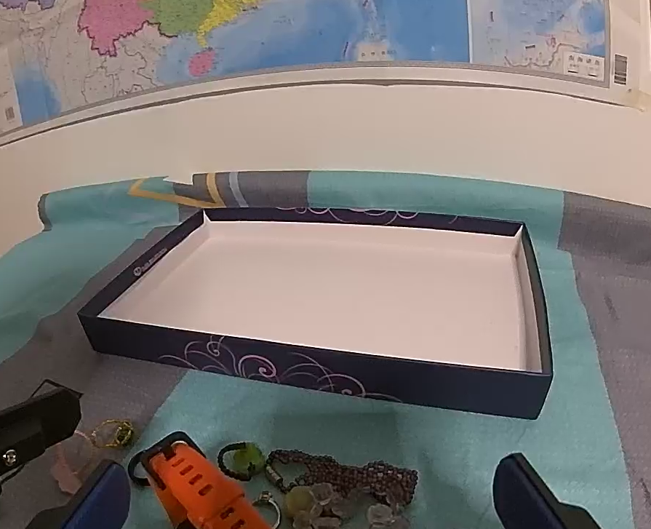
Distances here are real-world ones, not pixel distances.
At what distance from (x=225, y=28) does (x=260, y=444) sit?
16.04 inches

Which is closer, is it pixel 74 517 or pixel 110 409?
pixel 74 517

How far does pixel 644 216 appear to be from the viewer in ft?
1.170

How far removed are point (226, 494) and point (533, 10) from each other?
428 millimetres

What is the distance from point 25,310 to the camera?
0.357 meters

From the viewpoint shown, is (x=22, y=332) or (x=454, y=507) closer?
(x=454, y=507)

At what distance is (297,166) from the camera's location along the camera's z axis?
0.472 m

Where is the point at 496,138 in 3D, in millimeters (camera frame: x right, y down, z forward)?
(162, -125, 394)

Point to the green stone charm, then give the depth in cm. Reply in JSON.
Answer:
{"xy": [246, 460], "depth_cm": 19.2}

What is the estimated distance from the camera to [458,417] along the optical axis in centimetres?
21.8

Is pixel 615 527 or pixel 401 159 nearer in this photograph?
pixel 615 527

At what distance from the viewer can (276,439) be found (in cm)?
21.6

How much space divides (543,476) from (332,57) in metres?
0.392

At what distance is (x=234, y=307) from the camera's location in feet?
1.065

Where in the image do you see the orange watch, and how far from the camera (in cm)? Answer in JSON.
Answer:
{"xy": [219, 520], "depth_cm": 11.8}

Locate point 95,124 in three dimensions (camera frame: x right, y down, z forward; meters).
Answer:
(-0.301, -0.198, 0.521)

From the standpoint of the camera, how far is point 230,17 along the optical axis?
0.411 meters

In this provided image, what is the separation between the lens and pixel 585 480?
17.1 cm

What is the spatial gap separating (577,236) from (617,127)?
0.118 m

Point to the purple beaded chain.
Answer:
(364, 476)
